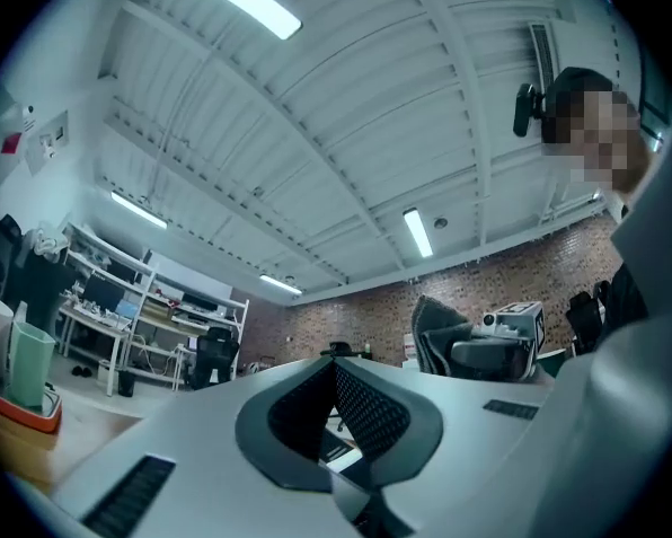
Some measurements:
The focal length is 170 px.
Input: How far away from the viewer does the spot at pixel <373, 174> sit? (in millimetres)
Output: Approximately 1953 mm.
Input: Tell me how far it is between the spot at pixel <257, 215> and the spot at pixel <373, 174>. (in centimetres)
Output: Approximately 188.7 cm.
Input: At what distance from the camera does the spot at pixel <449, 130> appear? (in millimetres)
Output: Approximately 1339 mm.
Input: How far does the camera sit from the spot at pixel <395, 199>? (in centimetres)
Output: Approximately 226.9 cm.
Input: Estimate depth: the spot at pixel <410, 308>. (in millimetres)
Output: Approximately 3215 mm.
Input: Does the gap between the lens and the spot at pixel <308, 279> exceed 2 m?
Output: Yes.
